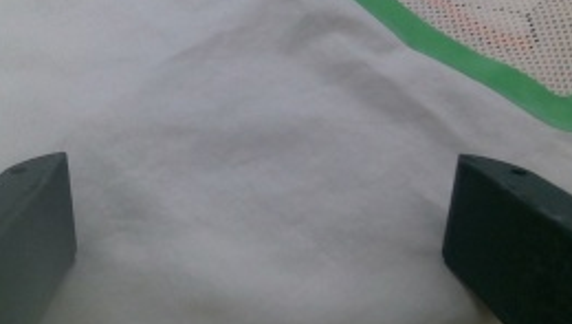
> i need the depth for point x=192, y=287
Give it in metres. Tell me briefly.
From the lens, point x=192, y=287 is about 0.094 metres away.
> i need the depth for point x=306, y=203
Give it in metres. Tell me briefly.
From the lens, point x=306, y=203 is about 0.105 metres away.
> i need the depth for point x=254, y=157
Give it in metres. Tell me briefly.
From the lens, point x=254, y=157 is about 0.109 metres away.
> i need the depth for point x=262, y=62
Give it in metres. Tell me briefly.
From the lens, point x=262, y=62 is about 0.121 metres away.
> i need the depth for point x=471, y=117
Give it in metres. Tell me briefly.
From the lens, point x=471, y=117 is about 0.120 metres away.
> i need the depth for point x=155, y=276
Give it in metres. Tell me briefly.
From the lens, point x=155, y=276 is about 0.094 metres away.
